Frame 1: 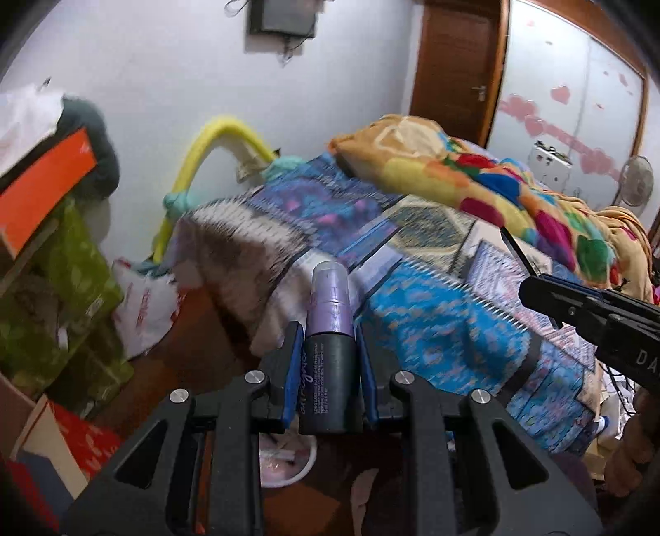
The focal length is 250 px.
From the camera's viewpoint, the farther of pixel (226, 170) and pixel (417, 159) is pixel (226, 170).
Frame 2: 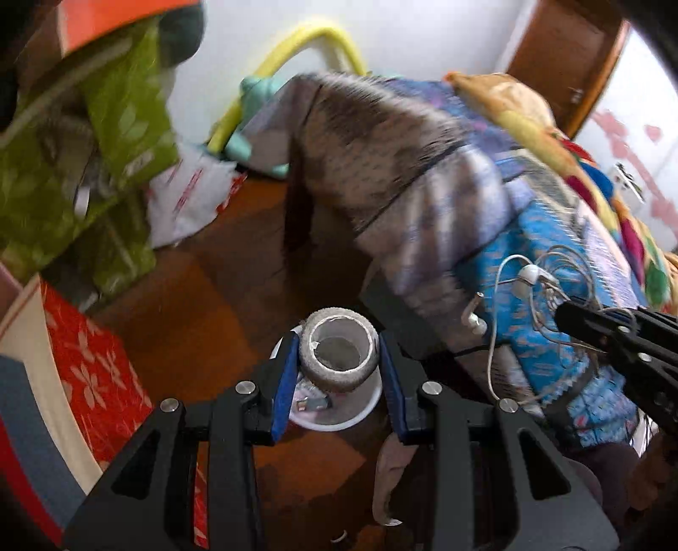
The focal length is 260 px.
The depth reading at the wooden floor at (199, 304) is 60 centimeters.
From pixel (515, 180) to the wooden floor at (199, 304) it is 72 centimeters.
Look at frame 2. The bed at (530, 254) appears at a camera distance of 25 centimeters.
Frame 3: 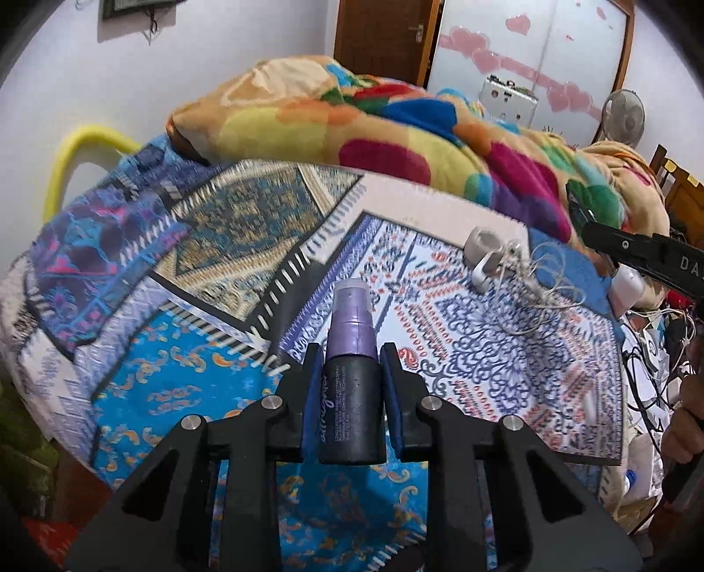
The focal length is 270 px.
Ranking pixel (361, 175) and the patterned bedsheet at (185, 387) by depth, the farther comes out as pixel (361, 175).
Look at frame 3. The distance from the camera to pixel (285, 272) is 22 centimeters.
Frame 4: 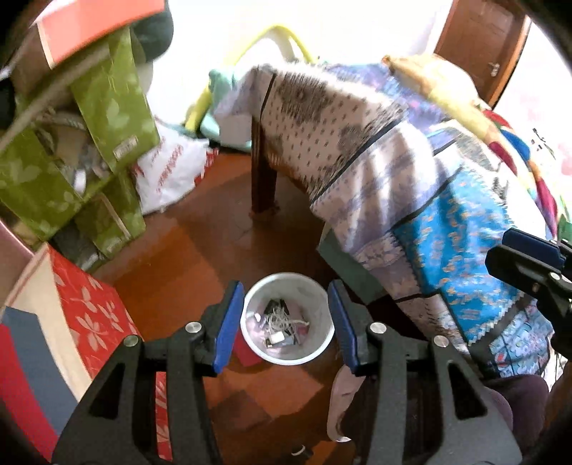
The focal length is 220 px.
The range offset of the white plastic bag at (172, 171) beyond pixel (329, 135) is 34 centimeters.
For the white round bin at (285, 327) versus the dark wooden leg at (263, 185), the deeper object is the dark wooden leg.
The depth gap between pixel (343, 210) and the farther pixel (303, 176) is 5 centimeters.
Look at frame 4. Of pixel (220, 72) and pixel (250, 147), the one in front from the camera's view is pixel (220, 72).
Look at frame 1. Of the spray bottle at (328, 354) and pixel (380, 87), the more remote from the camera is pixel (380, 87).
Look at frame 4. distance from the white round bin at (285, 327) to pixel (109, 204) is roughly 60 centimeters
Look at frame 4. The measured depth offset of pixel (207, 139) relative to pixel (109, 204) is 31 centimeters.
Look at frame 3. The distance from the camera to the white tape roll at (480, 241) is 23 centimeters.
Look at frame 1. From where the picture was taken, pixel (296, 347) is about 10 centimeters away.
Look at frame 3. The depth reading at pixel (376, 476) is 13 centimeters.
